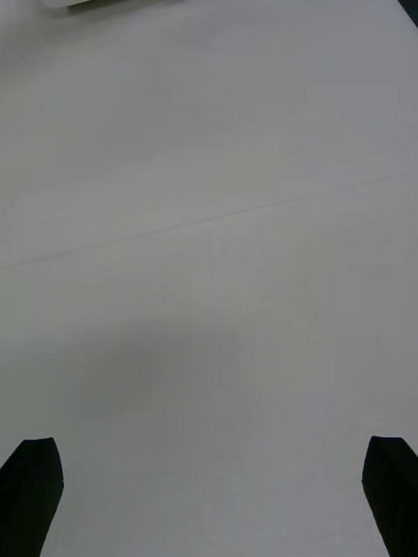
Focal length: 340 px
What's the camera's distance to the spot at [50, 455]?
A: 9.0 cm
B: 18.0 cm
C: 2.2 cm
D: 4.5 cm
A
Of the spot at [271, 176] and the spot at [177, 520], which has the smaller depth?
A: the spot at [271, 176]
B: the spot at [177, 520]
B
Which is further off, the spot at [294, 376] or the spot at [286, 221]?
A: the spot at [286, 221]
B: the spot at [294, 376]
A
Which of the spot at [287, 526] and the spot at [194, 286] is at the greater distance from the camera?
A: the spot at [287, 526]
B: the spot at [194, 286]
B
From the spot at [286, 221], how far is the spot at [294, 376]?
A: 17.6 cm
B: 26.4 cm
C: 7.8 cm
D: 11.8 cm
A
